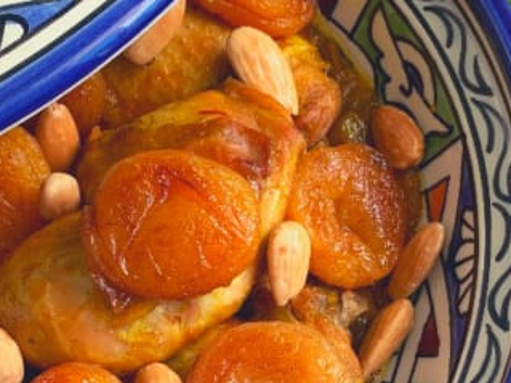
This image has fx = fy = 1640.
Please work out how wide the apricot slice near (172, 225) is.
1) 3.4 cm
2) 2.3 cm
1) 3.4 cm
